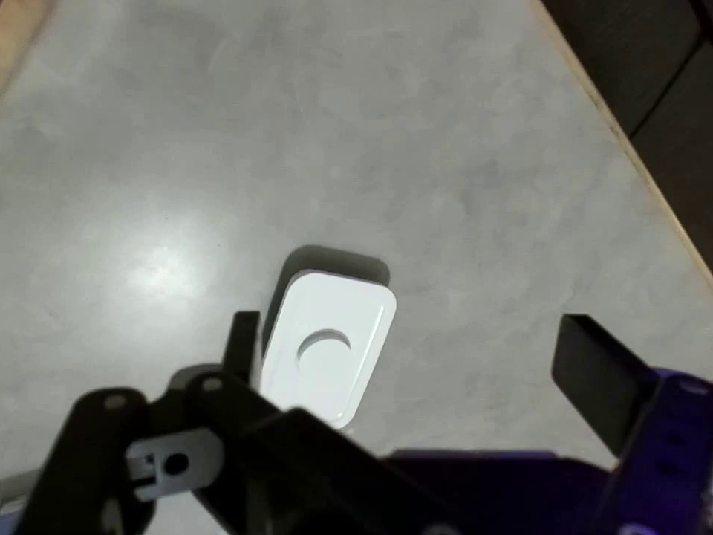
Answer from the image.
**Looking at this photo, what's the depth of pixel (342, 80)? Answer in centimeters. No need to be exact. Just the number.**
44

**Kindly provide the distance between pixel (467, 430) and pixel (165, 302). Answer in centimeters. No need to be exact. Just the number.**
37

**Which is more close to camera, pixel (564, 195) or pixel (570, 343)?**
pixel (570, 343)

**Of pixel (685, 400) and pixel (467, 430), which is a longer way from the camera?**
pixel (467, 430)

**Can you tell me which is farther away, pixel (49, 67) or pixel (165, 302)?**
pixel (165, 302)

